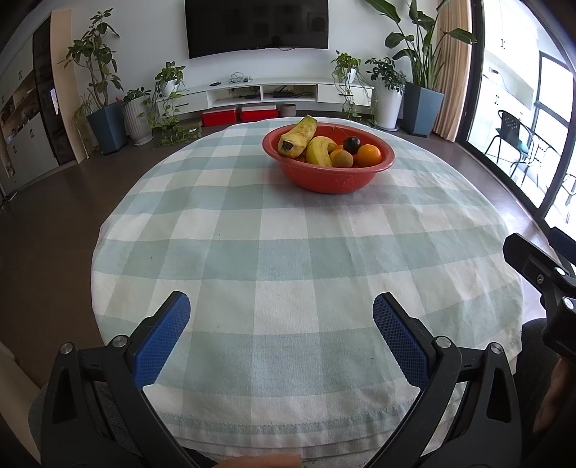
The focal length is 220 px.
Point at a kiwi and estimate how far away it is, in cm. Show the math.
Position in the image: (341, 158)
Edge pixels: (329, 157), (353, 159)
Size in the image = √((353 − 329)² + (159 − 157)²) = 24 px
Real size ≈ 3.3 cm
Distance = focal length × real size / size in the image = 220 × 3.3 / 24 = 30.2 cm
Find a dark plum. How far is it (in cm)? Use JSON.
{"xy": [351, 144], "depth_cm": 30.5}
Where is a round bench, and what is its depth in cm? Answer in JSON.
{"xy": [288, 287], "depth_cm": 20.4}
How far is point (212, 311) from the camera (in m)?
0.185
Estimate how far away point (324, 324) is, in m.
0.175
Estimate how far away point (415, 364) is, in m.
0.062
